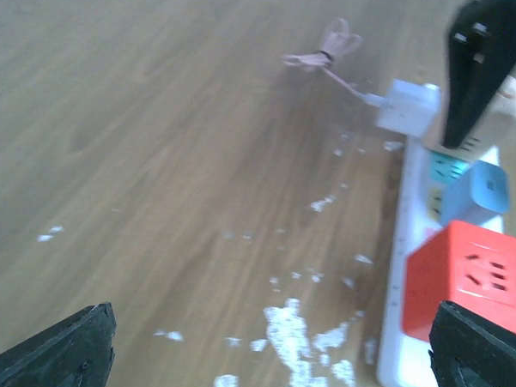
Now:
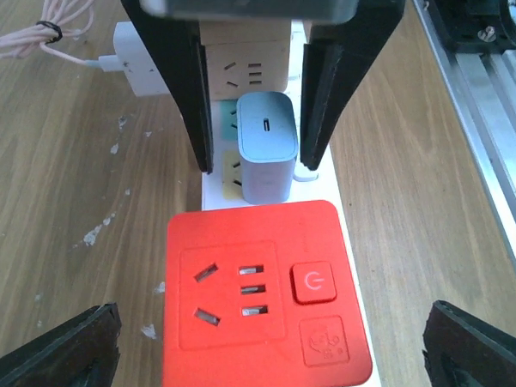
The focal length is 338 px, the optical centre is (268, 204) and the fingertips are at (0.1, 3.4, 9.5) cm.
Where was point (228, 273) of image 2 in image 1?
[484, 262]
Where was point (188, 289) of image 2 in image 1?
[462, 261]
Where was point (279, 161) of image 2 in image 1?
[495, 211]
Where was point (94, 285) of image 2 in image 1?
[316, 238]
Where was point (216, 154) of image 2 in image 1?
[424, 186]
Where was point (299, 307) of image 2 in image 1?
out of view
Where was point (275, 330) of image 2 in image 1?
[509, 300]
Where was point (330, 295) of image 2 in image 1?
out of view
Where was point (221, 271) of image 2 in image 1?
[480, 260]
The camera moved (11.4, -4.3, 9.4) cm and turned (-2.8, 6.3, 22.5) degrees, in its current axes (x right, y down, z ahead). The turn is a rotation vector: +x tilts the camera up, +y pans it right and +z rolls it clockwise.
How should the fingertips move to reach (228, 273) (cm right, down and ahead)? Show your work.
Same point in image 1: (484, 262)
Lens distortion: small
Corrected for the turn = (484, 262) rotated by (2.8, -6.3, -22.5) degrees = (438, 168)
Shift in x = 438 − 228 = 210 px
Pixels from centre = 438 − 268 = 170 px
Depth = (focal length × move right − pixels from centre × move ahead) / shift = (338 × 11.4 − 170 × 9.4) / 210 = (3853.2 − 1598) / 210 = 2255.2 / 210 = 10.7 cm
Right of the camera = (x − centre x) × depth / focal length = (228 − 268) × 10.7 / 338 = -1.3 cm
Down from the camera = (y − centre y) × depth / focal length = (273 − 204) × 10.7 / 338 = 2.2 cm
Offset = (right, down, depth) − fingertips = (-1.3, 2.2, 10.7) − (0.1, 3.4, 9.5) = (-1.4, -1.2, 1.2) cm
Between the fingers? no
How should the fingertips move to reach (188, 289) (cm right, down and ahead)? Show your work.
Same point in image 1: (462, 261)
Lens distortion: small
Corrected for the turn = (462, 261) rotated by (2.8, -6.3, -22.5) degrees = (419, 175)
Shift in x = 419 − 188 = 231 px
Pixels from centre = 419 − 268 = 151 px
Depth = (focal length × move right − pixels from centre × move ahead) / shift = (338 × 11.4 − 151 × 9.4) / 231 = (3853.2 − 1419.4) / 231 = 2433.8 / 231 = 10.5 cm
Right of the camera = (x − centre x) × depth / focal length = (188 − 268) × 10.5 / 338 = -2.5 cm
Down from the camera = (y − centre y) × depth / focal length = (289 − 204) × 10.5 / 338 = 2.6 cm
Offset = (right, down, depth) − fingertips = (-2.5, 2.6, 10.5) − (0.1, 3.4, 9.5) = (-2.6, -0.8, 1.0) cm
Between the fingers? maybe
